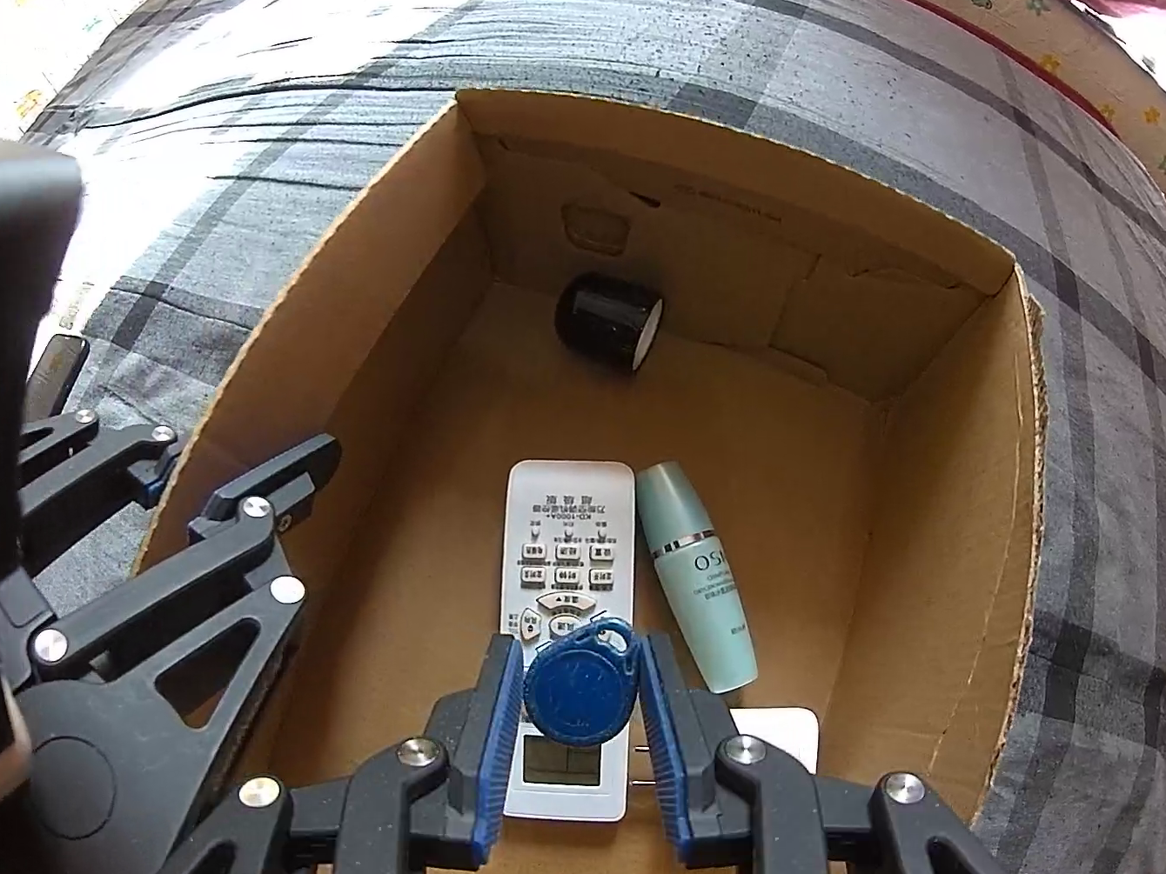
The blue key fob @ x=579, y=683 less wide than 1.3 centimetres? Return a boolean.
false
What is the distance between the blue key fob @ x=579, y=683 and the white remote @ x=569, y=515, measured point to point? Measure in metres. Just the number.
0.085
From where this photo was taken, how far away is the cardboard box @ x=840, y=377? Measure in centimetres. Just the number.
22.5
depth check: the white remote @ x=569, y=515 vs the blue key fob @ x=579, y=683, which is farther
white remote
